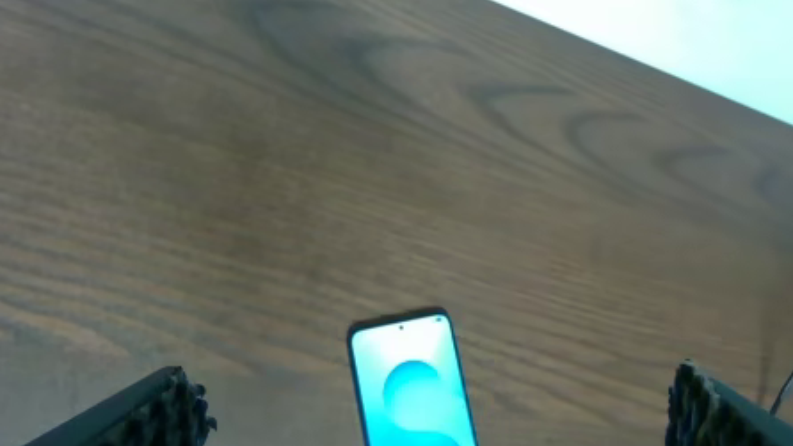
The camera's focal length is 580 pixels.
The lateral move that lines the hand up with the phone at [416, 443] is 0.016 m left.
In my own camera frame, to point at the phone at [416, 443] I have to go down.
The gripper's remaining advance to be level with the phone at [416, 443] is 0.199 m.
